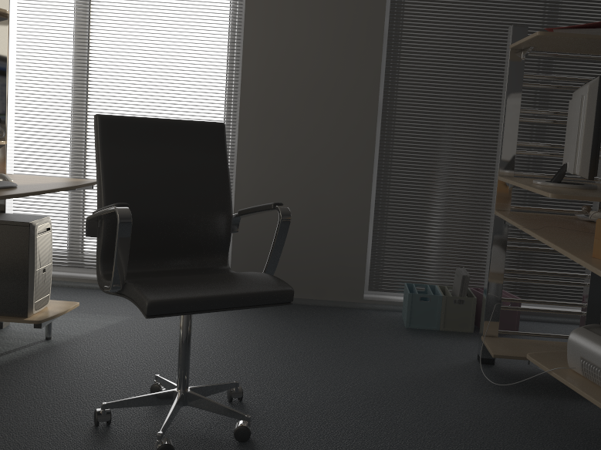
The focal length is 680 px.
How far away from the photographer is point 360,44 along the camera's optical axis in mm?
3857

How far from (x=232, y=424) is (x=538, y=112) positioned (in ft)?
6.20

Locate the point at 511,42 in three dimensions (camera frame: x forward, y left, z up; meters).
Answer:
(2.98, -0.94, 0.81)

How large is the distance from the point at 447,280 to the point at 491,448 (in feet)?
5.91

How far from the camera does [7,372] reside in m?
2.80

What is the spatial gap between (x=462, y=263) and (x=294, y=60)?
1.56 meters

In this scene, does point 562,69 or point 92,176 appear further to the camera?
point 92,176

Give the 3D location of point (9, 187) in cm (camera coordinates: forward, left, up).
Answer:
(272, 113, 15)

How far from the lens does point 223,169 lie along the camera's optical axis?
261 centimetres

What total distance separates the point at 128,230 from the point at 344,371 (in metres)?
1.34

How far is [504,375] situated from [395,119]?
163 centimetres

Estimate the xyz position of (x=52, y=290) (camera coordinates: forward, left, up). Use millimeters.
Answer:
(4068, 1440, -376)

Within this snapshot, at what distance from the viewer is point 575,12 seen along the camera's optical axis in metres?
3.82

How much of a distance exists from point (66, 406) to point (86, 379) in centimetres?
26

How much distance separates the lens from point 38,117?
4116mm

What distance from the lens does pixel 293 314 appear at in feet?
12.6

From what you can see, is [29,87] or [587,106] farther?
[29,87]

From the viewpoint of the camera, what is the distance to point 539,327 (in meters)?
3.88

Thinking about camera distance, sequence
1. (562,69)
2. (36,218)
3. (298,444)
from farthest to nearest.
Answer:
(562,69) → (36,218) → (298,444)

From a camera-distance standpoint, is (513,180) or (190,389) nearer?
(190,389)

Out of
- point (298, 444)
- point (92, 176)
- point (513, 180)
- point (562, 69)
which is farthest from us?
point (92, 176)

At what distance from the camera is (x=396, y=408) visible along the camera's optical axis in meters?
2.65

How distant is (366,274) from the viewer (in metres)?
4.19
